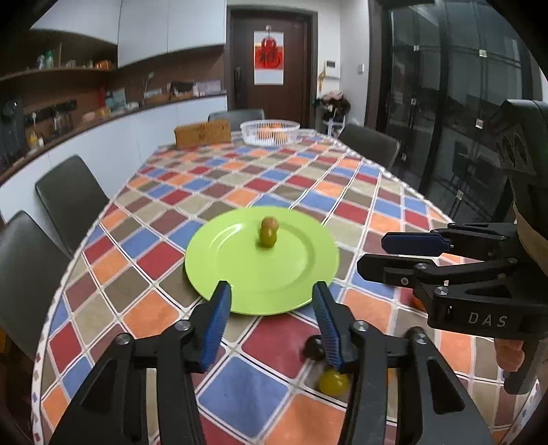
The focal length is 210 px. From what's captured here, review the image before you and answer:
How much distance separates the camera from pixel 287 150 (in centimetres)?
75.6

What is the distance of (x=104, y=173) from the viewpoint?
1023 millimetres

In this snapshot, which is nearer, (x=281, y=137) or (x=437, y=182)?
(x=281, y=137)

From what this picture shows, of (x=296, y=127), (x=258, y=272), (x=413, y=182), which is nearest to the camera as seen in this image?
(x=258, y=272)

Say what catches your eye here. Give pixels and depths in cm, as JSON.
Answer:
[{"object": "yellow-green grape", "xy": [334, 382], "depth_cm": 15.2}, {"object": "brown box", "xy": [202, 134], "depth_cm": 81.9}, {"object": "dark fruit", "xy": [315, 349], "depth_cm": 18.2}, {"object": "white basket", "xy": [255, 137], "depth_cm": 80.0}, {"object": "small green fruit", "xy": [267, 238], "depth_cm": 31.6}, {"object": "lime-green plate", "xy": [291, 274], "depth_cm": 28.1}]

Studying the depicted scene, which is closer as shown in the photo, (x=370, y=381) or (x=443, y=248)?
(x=370, y=381)

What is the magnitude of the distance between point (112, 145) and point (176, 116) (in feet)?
2.243

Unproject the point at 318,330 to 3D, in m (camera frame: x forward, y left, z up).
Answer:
(0.219, -0.053, -0.111)

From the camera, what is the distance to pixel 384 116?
1.536 m

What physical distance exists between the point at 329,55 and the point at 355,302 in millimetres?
2537

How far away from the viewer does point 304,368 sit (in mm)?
183

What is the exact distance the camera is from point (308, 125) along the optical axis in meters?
2.193

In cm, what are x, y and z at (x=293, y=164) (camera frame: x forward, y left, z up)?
(63.4, -6.8, 21.5)

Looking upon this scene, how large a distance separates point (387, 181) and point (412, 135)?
126.2 centimetres

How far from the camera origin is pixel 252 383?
170mm

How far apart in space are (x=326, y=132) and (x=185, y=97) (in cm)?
150.1

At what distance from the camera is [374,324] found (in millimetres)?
217

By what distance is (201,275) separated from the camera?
0.863 feet
